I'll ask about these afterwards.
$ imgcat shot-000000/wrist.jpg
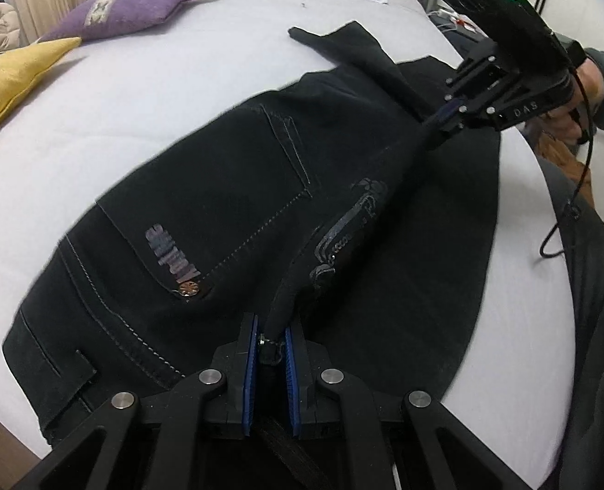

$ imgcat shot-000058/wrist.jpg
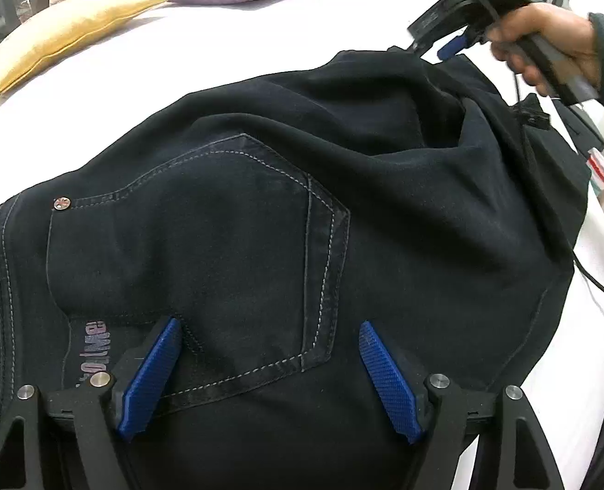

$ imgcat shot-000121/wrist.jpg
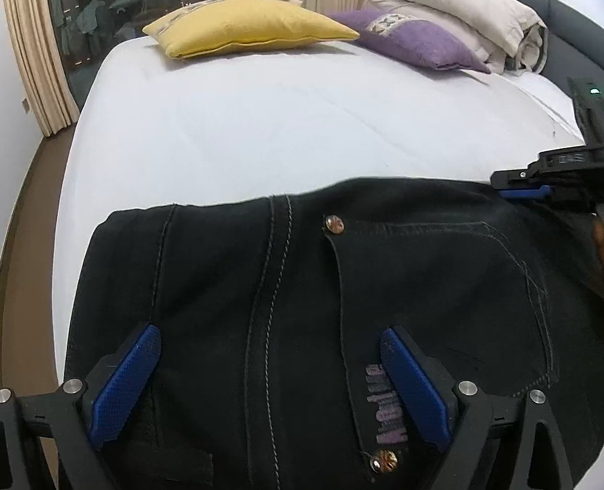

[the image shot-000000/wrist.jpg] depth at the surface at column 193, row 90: 11.7 inches
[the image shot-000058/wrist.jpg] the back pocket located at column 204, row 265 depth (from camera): 4.6 inches
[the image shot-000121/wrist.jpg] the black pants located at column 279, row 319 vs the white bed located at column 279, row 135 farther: the white bed
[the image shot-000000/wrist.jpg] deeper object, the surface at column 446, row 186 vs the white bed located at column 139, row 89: the white bed located at column 139, row 89
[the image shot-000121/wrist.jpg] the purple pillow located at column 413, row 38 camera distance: 20.5 inches
